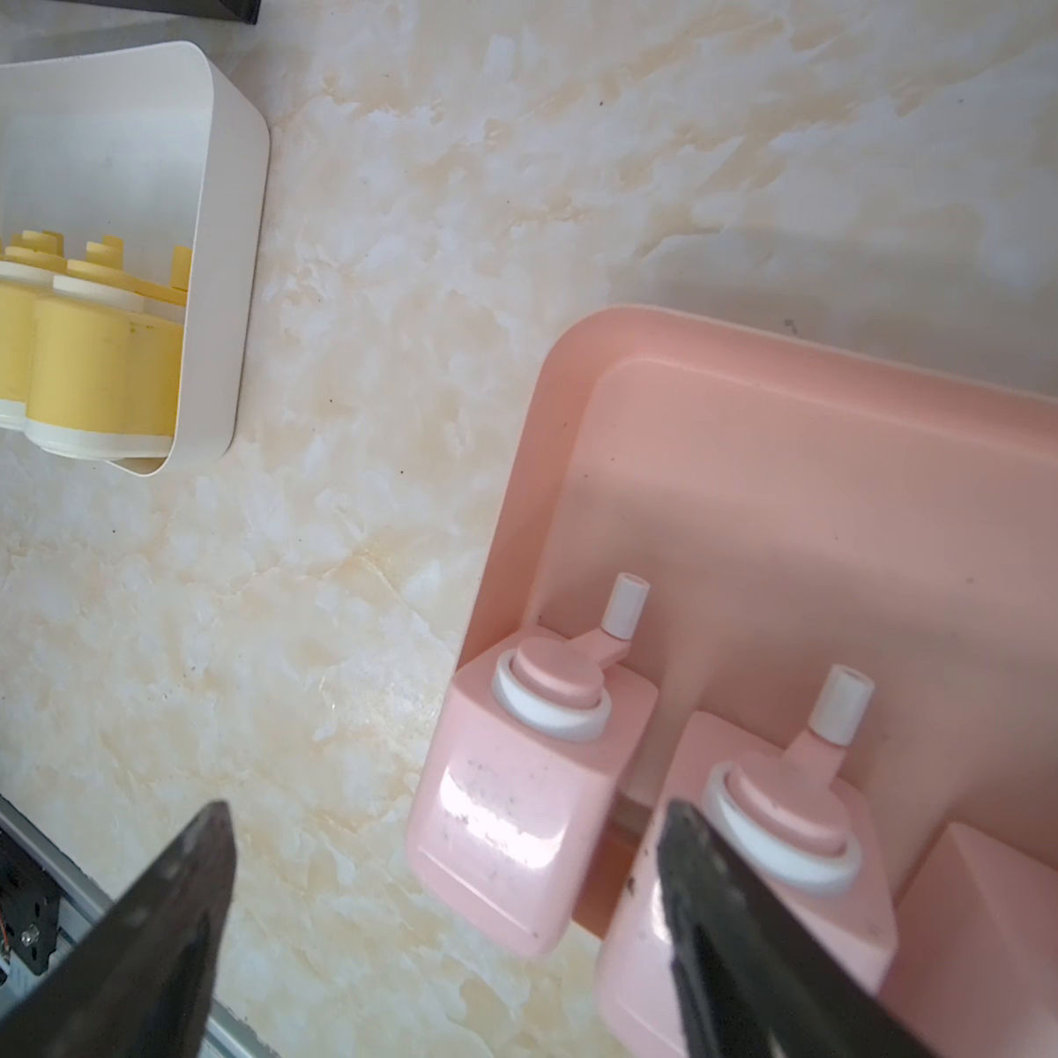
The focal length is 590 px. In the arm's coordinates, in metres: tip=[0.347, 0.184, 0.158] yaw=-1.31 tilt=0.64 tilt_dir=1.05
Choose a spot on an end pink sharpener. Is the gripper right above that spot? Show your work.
End pink sharpener: pixel (544, 711)
Where the gripper would land: (580, 696)
Gap right in the picture ≈ -0.008 m
Gap up in the picture ≈ -0.004 m
Picture right, in the arm's axes = (cos(yaw), sin(yaw)) = (cos(-1.31), sin(-1.31)) = (0.258, -0.966)
Picture up, in the arm's axes = (-sin(yaw), cos(yaw)) = (0.966, 0.258)
Move = gap right · picture right + gap up · picture up = -0.008 · (0.258, -0.966) + (-0.004) · (0.966, 0.258) = (-0.006, 0.007) m
Goal = tip + move = (0.347, 0.184) + (-0.006, 0.007) = (0.341, 0.191) m
Distance to move = √((-0.006)² + 0.007²) = 0.009 m
Lined up (within 0.02 m)? 0.009 < 0.02, so yes
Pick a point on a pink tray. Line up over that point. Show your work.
Pink tray: pixel (1049, 563)
Where the gripper would land: (580, 696)
Gap right in the picture ≈ 0.115 m
Gap up in the picture ≈ 0.035 m
Picture right, in the arm's axes = (cos(yaw), sin(yaw)) = (cos(-1.31), sin(-1.31)) = (0.258, -0.966)
Picture up, in the arm's axes = (-sin(yaw), cos(yaw)) = (0.966, 0.258)
Move = gap right · picture right + gap up · picture up = 0.115 · (0.258, -0.966) + 0.035 · (0.966, 0.258) = (0.063, -0.102) m
Goal = tip + move = (0.347, 0.184) + (0.063, -0.102) = (0.410, 0.082) m
Distance to move = √(0.063² + (-0.102)²) = 0.120 m
Lined up to begin with (within 0.02 m)? 0.120 ≥ 0.02, so no
